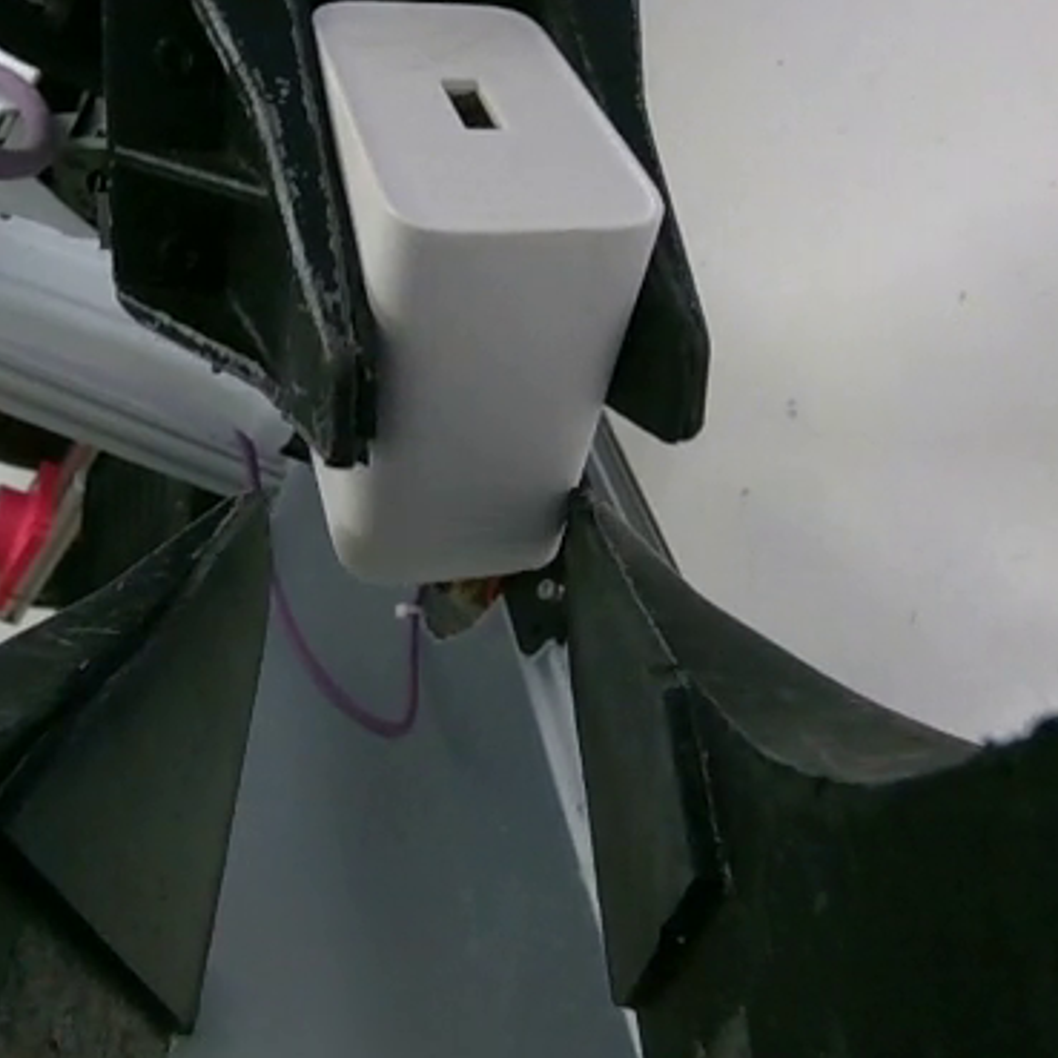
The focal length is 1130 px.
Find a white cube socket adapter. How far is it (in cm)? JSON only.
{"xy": [503, 202], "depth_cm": 11.5}
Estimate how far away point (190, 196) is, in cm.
16.5
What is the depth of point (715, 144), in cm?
60.5
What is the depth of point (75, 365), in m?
0.769
